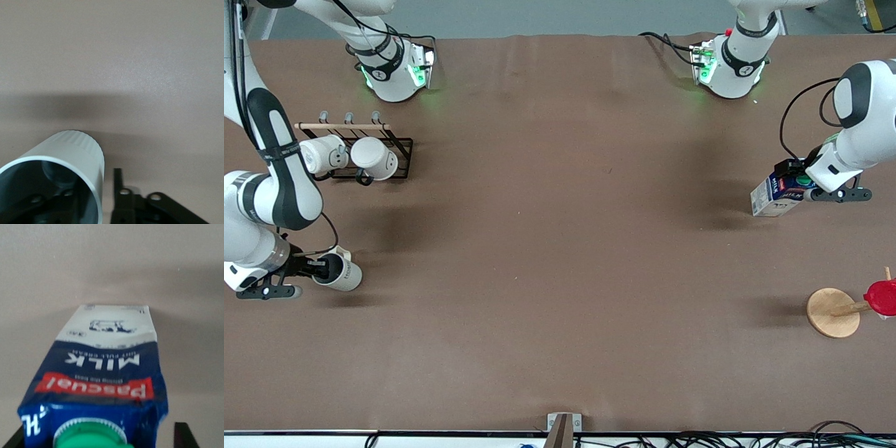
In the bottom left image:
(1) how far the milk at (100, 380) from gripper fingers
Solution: about 53 millimeters
